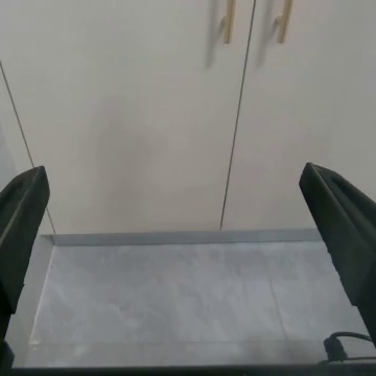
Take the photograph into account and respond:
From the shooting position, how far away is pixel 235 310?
2.620 ft

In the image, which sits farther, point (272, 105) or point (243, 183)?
point (243, 183)

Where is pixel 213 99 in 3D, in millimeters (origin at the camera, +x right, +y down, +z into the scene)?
(40, -145, 574)

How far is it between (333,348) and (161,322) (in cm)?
36.0

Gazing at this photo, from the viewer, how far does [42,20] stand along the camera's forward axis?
1.506 feet

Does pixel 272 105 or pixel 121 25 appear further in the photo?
pixel 272 105

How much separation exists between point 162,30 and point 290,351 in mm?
674

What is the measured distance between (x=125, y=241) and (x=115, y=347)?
270mm

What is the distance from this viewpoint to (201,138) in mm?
624

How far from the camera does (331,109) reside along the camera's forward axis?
2.043 feet

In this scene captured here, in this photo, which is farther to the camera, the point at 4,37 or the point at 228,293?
the point at 228,293

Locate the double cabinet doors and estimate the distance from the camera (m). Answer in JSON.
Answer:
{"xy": [236, 115], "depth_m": 0.601}

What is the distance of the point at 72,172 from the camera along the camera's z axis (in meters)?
0.641

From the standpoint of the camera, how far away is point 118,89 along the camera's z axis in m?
0.540

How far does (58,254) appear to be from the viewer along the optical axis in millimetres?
851

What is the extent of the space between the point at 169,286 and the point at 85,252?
239 mm

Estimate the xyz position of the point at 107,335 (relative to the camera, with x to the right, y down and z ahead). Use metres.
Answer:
(-0.175, 0.322, 0.724)

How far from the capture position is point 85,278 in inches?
32.18
